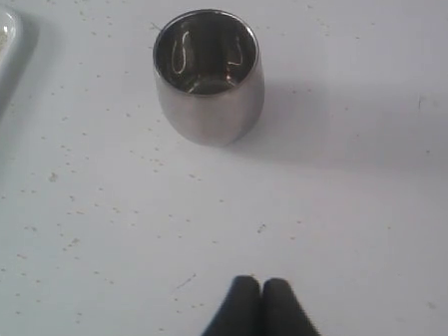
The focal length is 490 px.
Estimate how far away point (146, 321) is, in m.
0.320
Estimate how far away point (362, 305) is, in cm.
32.2
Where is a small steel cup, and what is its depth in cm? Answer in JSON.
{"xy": [208, 67], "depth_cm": 36.0}
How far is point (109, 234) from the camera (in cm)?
34.4
